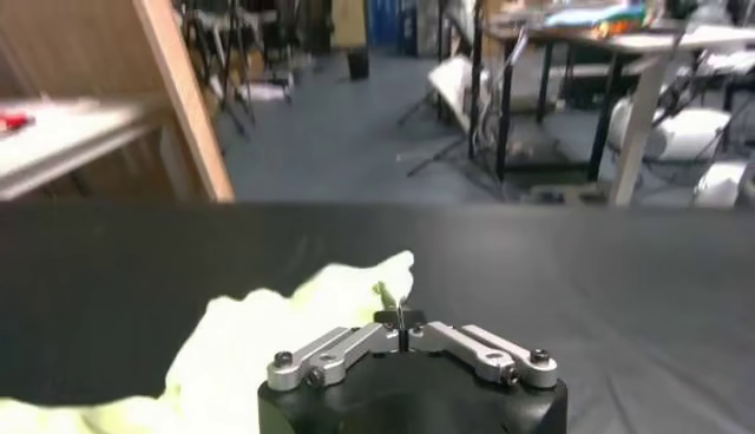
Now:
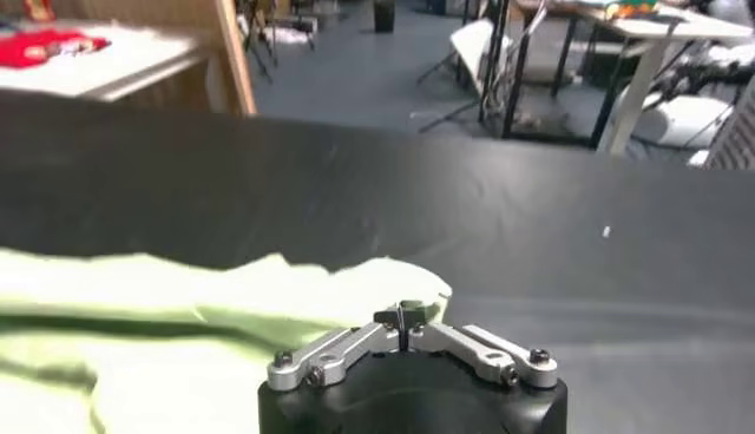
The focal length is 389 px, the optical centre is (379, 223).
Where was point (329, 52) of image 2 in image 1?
[306, 104]
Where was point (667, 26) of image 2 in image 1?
[669, 37]
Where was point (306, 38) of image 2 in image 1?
[282, 92]
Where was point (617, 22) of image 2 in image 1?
[613, 39]
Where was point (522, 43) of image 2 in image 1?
[504, 73]
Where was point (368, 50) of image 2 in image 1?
[345, 98]
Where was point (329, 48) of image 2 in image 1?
[306, 101]
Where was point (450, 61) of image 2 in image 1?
[429, 100]
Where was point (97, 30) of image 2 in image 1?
[21, 106]
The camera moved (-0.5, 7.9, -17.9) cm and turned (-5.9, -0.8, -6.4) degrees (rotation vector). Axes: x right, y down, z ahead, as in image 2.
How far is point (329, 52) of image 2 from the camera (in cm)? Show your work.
Match in image 1: (306, 104)
Lens distortion: small
Corrected for the turn = (306, 104) rotated by (5.9, 0.8, 6.4) degrees = (325, 52)
Disparity in x = 325 - 329 = -4 px, too small to triangulate
Estimated depth ≈ 400.6 cm
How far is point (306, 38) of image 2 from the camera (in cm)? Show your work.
Match in image 1: (282, 92)
Lens distortion: small
Corrected for the turn = (282, 92) rotated by (5.9, 0.8, 6.4) degrees = (302, 36)
Disparity in x = 302 - 306 = -4 px, too small to triangulate
Estimated depth ≈ 432.7 cm
